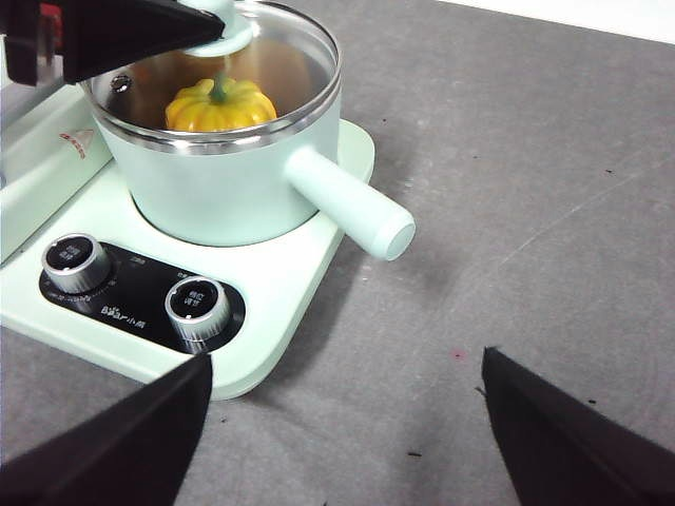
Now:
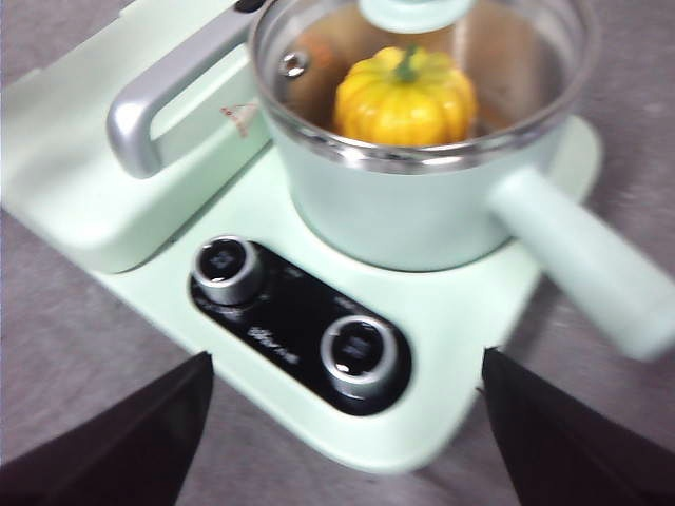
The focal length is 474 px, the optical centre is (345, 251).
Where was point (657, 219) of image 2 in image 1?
[428, 198]
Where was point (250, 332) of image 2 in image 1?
[102, 311]
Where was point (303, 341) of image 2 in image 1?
[149, 308]
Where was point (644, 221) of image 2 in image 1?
[420, 201]
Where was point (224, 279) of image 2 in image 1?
[73, 267]
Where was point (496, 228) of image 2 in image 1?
[299, 201]
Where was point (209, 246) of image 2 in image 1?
[57, 244]
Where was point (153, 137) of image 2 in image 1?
out of view
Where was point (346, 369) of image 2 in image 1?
[187, 315]
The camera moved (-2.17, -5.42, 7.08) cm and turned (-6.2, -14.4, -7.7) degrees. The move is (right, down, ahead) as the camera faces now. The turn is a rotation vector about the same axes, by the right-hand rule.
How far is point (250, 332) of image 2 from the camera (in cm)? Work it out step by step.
Match in image 1: (102, 311)
Lens distortion: small
Corrected for the turn = (102, 311) rotated by (6.2, 14.4, 7.7) degrees = (236, 234)
Disparity in y = 234 - 332 = -98 px
Pixels from centre = 234 - 251 = -17 px
Depth = (focal length * move down - pixels from centre * move ahead) / disparity = (474 * (-5.42) - (-17) * 7.08) / (-98) = (-2569.08 - (-120.36)) / (-98) = -2448.72 / (-98) = 25.0 cm
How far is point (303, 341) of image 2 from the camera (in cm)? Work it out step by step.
Match in image 1: (149, 308)
Lens distortion: small
Corrected for the turn = (149, 308) rotated by (6.2, 14.4, 7.7) degrees = (276, 237)
Disparity in y = 237 - 341 = -104 px
Pixels from centre = 237 - 251 = -14 px
Depth = (focal length * move down - pixels from centre * move ahead) / disparity = (474 * (-5.42) - (-14) * 7.08) / (-104) = (-2569.08 - (-99.12)) / (-104) = -2469.96 / (-104) = 23.7 cm
